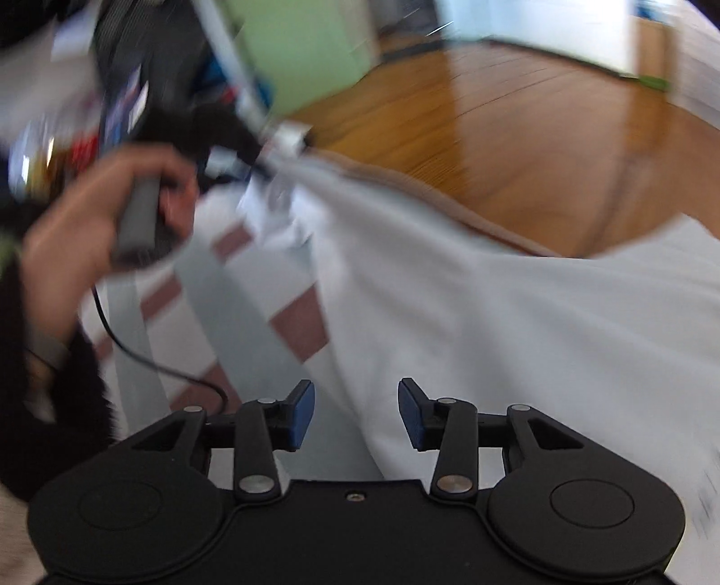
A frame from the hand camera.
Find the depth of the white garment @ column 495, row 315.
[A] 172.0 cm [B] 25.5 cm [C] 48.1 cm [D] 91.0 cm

B

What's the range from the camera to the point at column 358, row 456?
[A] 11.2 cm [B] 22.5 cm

B

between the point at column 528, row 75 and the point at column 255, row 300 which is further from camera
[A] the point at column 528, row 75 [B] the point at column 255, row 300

A

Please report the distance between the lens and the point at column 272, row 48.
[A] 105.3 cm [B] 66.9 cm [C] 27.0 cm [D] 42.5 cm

B

